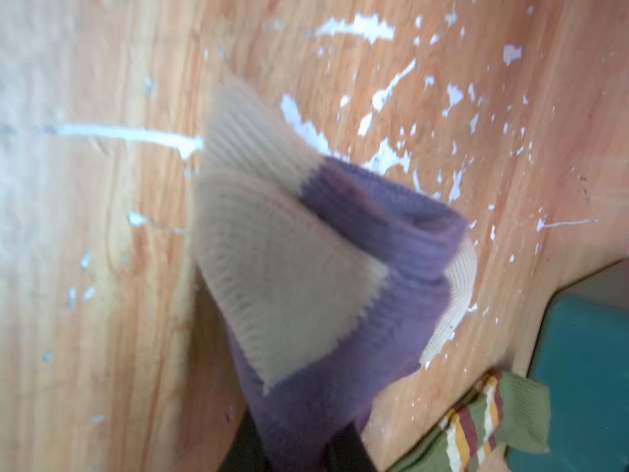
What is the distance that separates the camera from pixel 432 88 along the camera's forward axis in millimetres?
126

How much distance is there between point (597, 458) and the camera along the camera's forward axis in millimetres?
266

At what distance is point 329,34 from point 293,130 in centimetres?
3.4

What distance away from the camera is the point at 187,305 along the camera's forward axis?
86mm

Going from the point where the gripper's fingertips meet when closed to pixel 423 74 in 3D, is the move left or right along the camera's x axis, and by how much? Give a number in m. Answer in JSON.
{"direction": "right", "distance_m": 0.057}

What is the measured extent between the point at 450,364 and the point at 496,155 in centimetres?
13.9

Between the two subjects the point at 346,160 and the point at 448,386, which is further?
the point at 448,386

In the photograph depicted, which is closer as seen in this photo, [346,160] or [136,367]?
[136,367]

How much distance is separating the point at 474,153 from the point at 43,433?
0.699ft

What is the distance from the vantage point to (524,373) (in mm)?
305

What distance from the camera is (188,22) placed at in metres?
0.068

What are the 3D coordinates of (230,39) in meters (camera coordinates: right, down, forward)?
(-0.025, -0.054, 0.075)

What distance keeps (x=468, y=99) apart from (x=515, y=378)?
0.724 feet

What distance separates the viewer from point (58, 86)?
5.7 centimetres

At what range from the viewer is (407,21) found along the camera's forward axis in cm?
10.8

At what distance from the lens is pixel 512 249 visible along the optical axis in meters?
0.215

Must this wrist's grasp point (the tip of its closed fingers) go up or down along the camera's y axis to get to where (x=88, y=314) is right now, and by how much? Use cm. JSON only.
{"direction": "up", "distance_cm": 2.7}

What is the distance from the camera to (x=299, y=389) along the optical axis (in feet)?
0.215

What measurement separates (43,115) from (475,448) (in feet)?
1.014

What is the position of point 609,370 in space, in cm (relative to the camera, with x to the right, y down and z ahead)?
(25.5, 10.9, 25.4)

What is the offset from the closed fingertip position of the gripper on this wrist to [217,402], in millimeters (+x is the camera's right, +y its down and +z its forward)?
(-30, 13, 6)

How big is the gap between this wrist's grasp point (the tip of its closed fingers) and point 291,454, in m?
0.035

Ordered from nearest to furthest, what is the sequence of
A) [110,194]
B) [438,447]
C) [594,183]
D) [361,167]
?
1. [110,194]
2. [361,167]
3. [438,447]
4. [594,183]

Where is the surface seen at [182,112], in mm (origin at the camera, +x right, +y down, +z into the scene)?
(-38, -33, 72)

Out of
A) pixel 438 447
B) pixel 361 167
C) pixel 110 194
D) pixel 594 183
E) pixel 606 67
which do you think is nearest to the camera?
pixel 110 194

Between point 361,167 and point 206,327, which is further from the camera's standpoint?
point 361,167
